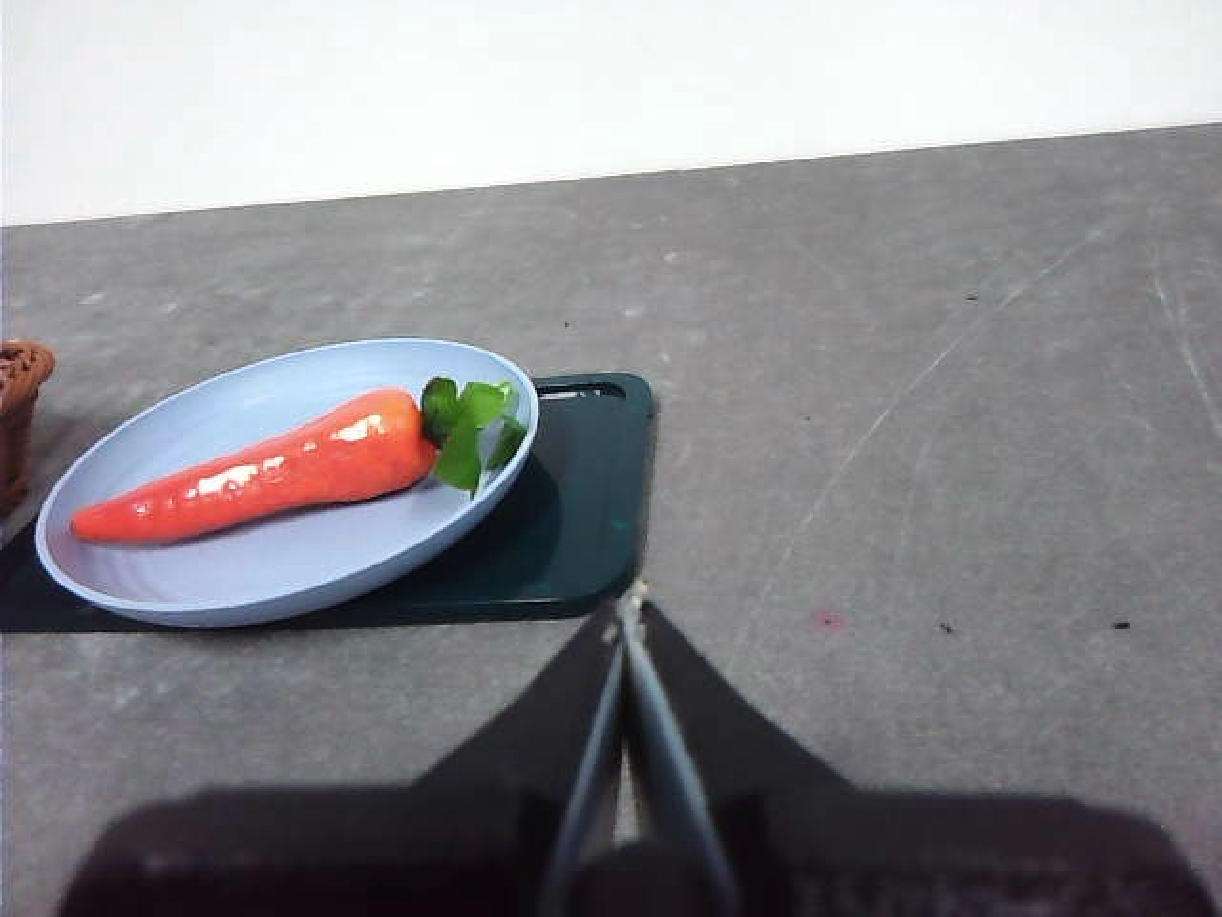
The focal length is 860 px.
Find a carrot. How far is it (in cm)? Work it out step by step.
Pixel: (367, 449)
Edge pixels: (136, 542), (420, 425)
Apparent size = √((420 − 136)² + (542 − 425)²) = 307 px
Real size ≈ 11.6 cm
Depth = focal length × real size ÷ apparent size = 860 × 11.6 ÷ 307 = 32.5 cm
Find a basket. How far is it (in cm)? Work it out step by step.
Pixel: (27, 362)
Edge pixels: (27, 341), (27, 482)
Apparent size = 482 − 341 = 141 px
Real size ≈ 6.6 cm
Depth = focal length × real size ÷ apparent size = 860 × 6.6 ÷ 141 = 40.3 cm
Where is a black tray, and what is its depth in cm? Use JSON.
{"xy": [558, 549], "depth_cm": 32.1}
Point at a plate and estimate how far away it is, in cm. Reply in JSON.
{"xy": [287, 564], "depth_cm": 32.8}
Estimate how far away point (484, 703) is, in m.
0.272
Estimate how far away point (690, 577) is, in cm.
30.9
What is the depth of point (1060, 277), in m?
0.466
